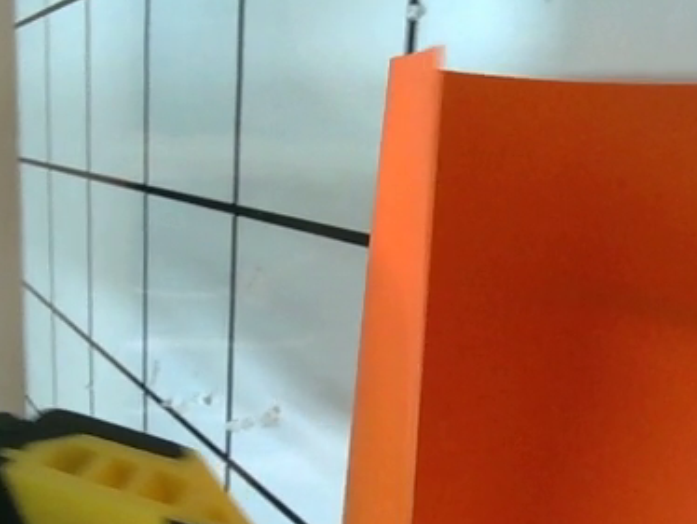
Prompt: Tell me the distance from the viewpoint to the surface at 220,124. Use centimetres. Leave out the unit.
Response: 28.7

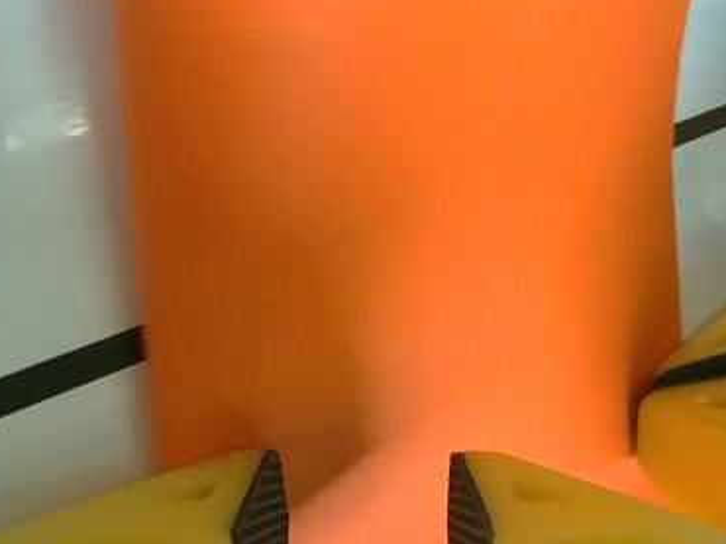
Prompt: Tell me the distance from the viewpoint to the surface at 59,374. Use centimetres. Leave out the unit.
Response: 8.0

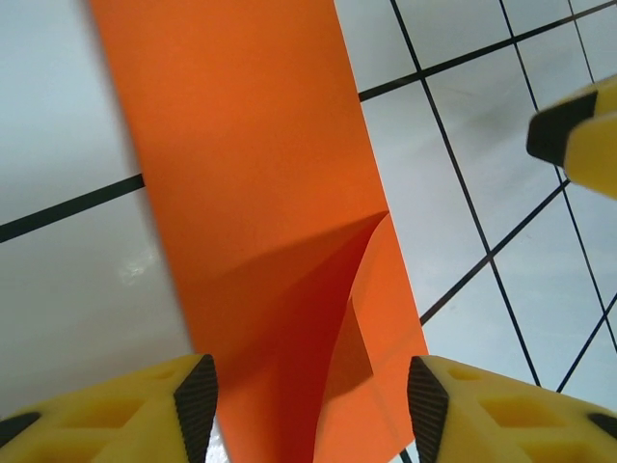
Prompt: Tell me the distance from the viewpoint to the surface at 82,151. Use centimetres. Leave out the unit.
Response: 10.5

